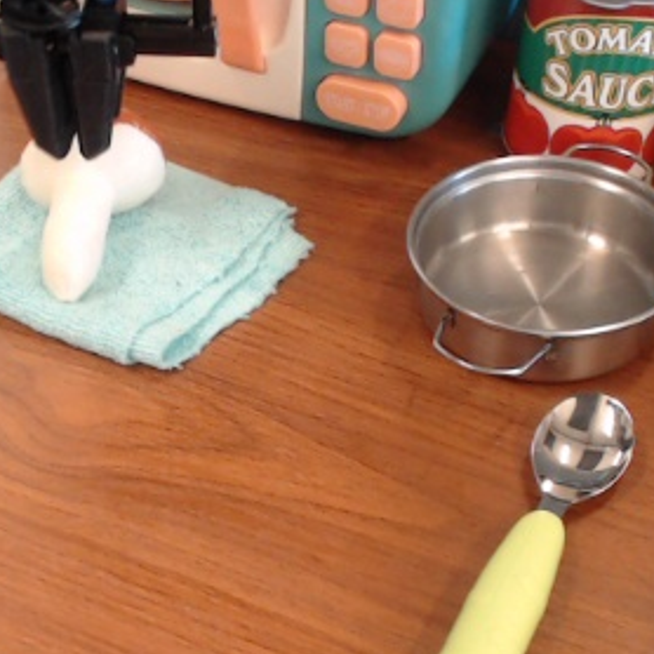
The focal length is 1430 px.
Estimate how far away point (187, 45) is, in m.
0.479
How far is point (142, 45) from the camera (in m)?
0.481
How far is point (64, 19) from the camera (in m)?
0.481
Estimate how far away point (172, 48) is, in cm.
48.1
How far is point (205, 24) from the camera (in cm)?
47.6
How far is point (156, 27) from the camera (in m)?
0.476
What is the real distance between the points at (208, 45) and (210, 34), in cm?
0.5
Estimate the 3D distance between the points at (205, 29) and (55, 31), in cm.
5.1
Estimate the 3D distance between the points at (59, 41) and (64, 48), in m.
0.003
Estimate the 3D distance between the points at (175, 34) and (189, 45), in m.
0.006
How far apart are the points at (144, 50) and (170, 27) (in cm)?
1.3
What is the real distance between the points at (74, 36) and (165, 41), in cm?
3.1
